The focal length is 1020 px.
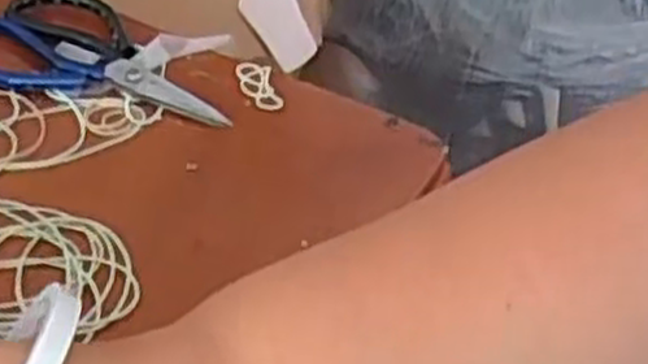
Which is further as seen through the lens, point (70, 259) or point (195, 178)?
point (195, 178)

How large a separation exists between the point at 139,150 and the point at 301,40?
38.0 centimetres

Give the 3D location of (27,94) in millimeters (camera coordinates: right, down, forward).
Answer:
(-185, -55, 624)

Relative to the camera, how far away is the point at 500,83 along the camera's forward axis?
0.98 m

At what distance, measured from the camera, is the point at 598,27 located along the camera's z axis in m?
0.99

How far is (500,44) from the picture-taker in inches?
38.75

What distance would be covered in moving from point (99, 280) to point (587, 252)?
0.28 m

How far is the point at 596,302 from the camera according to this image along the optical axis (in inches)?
12.56

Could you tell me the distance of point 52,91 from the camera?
0.63 metres

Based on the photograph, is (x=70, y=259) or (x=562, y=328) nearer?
(x=562, y=328)

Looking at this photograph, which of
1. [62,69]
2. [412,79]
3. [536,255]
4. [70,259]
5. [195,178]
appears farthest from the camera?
[412,79]

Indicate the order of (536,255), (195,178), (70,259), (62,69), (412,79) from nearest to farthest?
1. (536,255)
2. (70,259)
3. (195,178)
4. (62,69)
5. (412,79)

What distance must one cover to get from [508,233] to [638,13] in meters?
0.83

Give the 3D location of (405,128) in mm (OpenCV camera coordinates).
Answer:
(50, -34, 631)

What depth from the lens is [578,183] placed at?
329 millimetres

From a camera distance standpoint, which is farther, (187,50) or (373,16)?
(373,16)

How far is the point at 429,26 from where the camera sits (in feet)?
3.40

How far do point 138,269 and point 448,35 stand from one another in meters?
0.58

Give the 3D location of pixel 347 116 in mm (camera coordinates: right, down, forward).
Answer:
(14, -41, 626)

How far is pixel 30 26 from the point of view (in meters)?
0.67

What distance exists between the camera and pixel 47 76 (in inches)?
25.11

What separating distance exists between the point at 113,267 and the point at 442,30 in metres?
0.59

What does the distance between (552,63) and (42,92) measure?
1.710ft
